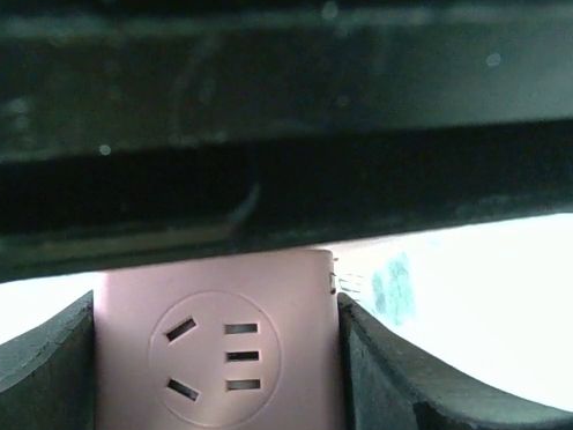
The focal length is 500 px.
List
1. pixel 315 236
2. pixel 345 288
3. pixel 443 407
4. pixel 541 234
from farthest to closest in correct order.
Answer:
pixel 345 288
pixel 541 234
pixel 443 407
pixel 315 236

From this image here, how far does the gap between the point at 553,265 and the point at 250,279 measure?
185mm

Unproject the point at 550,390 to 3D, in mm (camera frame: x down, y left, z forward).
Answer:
(92, -138, 265)

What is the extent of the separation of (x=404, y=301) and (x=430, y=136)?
0.267 meters

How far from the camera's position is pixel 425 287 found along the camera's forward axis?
0.942ft

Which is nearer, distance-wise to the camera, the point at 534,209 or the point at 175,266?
the point at 534,209

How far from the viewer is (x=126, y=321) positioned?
0.366 feet

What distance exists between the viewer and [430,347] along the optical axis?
300mm

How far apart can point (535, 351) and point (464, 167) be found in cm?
25.6

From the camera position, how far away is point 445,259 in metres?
0.274

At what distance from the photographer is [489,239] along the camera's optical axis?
25.6 centimetres

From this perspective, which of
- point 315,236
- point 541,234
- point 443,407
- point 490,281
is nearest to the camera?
point 315,236

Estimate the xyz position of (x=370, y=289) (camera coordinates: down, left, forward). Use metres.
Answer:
(0.046, -0.051, 0.311)

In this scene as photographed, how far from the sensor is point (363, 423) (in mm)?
107

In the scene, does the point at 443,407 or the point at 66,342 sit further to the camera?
the point at 66,342

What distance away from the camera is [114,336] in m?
0.111

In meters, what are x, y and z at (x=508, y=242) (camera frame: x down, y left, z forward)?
(0.014, -0.108, 0.250)

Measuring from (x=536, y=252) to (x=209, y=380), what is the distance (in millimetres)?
192

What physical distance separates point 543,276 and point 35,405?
234mm

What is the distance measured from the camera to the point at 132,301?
0.370 feet

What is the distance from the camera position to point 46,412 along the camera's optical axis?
0.286ft

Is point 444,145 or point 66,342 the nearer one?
point 444,145
